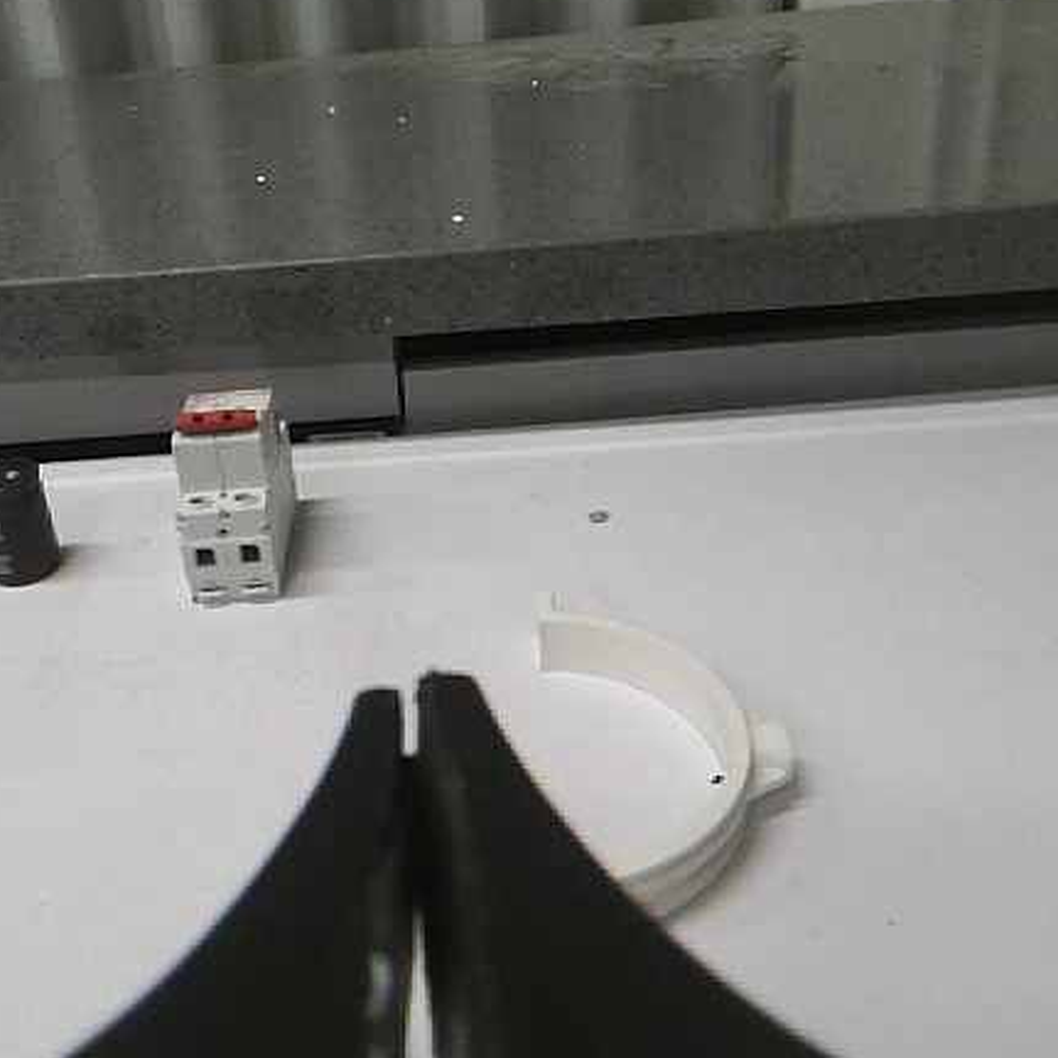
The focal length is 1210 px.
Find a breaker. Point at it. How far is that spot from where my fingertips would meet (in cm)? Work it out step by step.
Where the fingertips would meet: pixel (435, 777), depth ≈ 11.7 cm
Breaker: pixel (229, 438), depth ≈ 46.4 cm
Ahead = object depth - fingertip depth = 46.4 - 11.7 = 34.7 cm
Right of the fingertips ≈ -7.0 cm
Down from the fingertips ≈ -3.5 cm
Total distance = √(ahead² + right² + down²) = √(34.7² + (-7.0)² + (-3.5)²) = 35.6 cm
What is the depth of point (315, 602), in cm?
47.4
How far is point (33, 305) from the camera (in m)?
0.557
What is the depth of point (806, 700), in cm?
39.8
